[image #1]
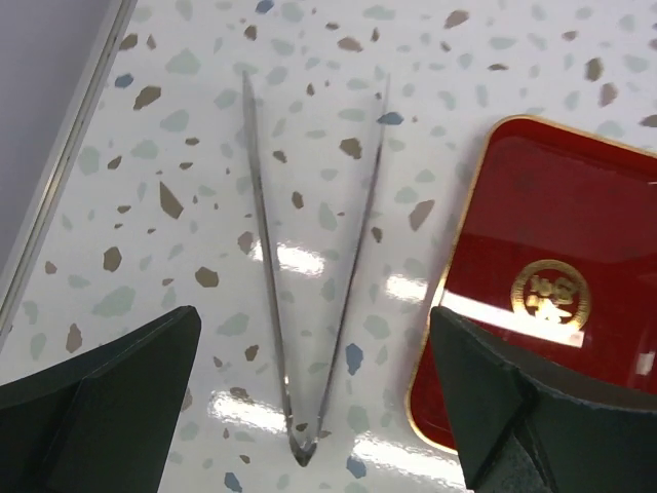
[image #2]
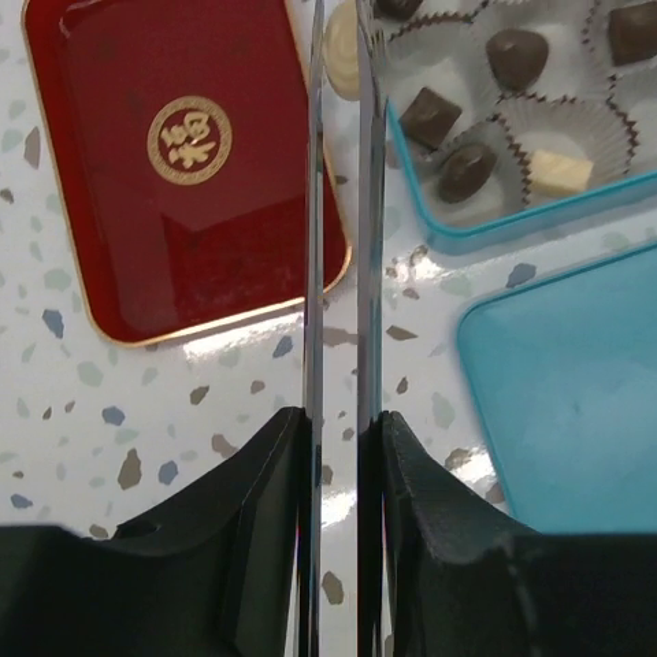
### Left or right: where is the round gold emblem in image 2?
left

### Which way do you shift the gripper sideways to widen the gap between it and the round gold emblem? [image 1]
left

